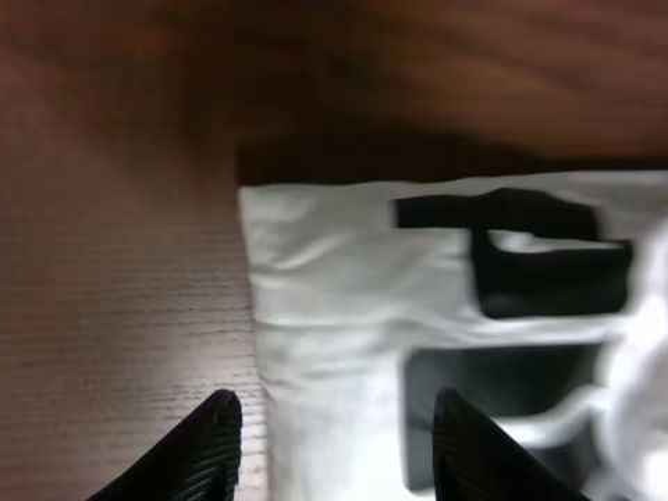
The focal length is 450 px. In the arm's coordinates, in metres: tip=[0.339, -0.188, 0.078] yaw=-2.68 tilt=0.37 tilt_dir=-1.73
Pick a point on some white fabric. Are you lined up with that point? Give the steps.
White fabric: at (361, 290)
Spot straight below the gripper: (285, 326)
Error right in the image: about 0.025 m
Error up in the image: about 0.012 m
Image right, in the arm's axes = (cos(yaw), sin(yaw)) = (cos(-2.68), sin(-2.68)) = (-0.895, -0.445)
Image up, in the arm's axes = (-sin(yaw), cos(yaw)) = (0.445, -0.895)
Move = error right * image right + error up * image up = 0.025 * (-0.895, -0.445) + 0.012 * (0.445, -0.895) = (-0.017, -0.022) m
New position = tip + move = (0.339, -0.188) + (-0.017, -0.022) = (0.322, -0.210) m
Length of the move = sqrt((-0.017)^2 + (-0.022)^2) = 0.028 m
Lined up (within 0.02 m)? 0.028 >= 0.02, so no
